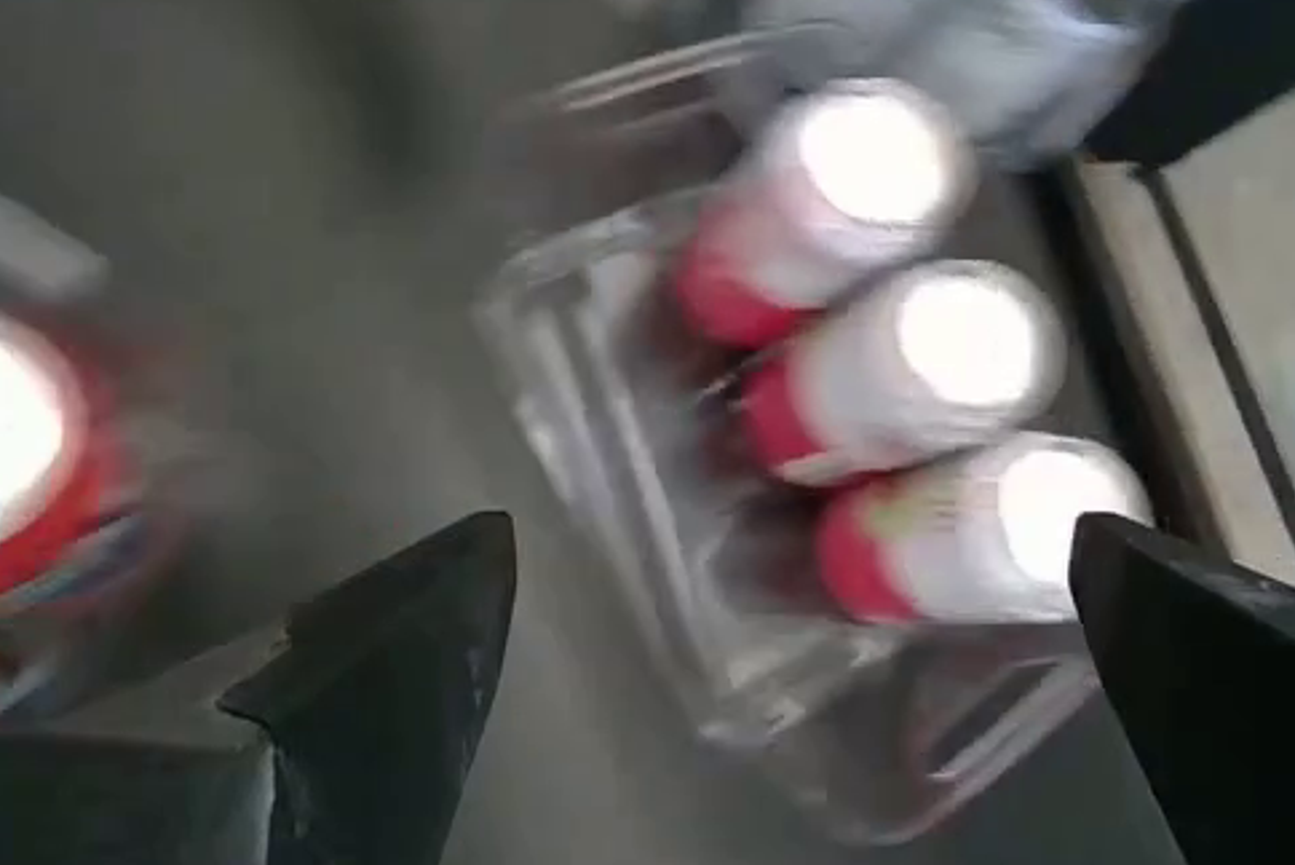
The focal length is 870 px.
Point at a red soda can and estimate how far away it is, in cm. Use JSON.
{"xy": [927, 368], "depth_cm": 27.5}
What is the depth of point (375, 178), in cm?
34.9
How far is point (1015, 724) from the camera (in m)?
0.279
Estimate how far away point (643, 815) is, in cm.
32.7
